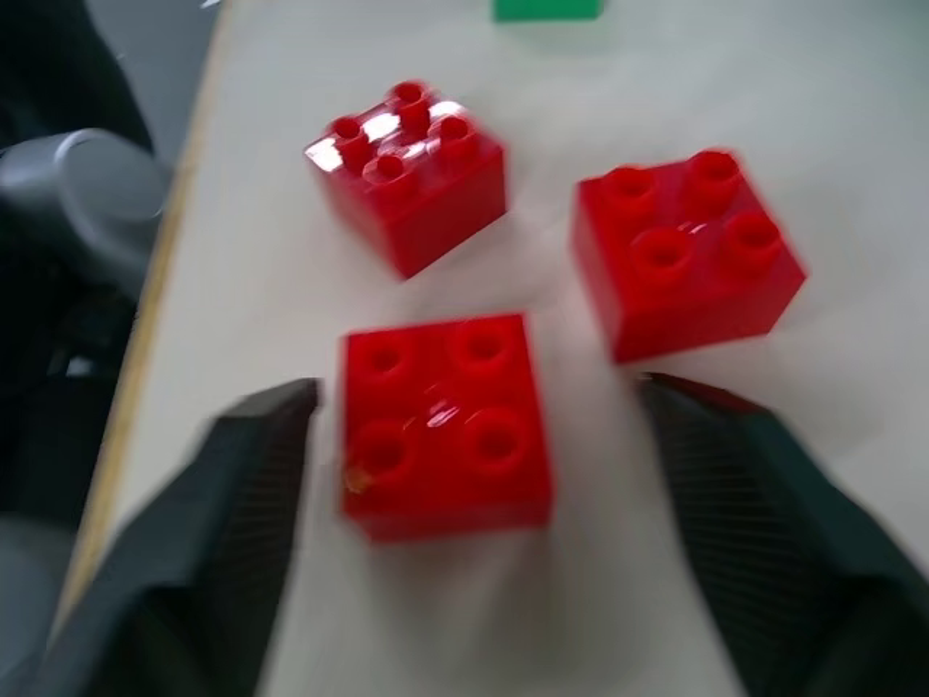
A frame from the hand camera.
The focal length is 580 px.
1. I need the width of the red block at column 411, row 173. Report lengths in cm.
3.7 cm
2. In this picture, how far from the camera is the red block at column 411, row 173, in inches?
4.5 in
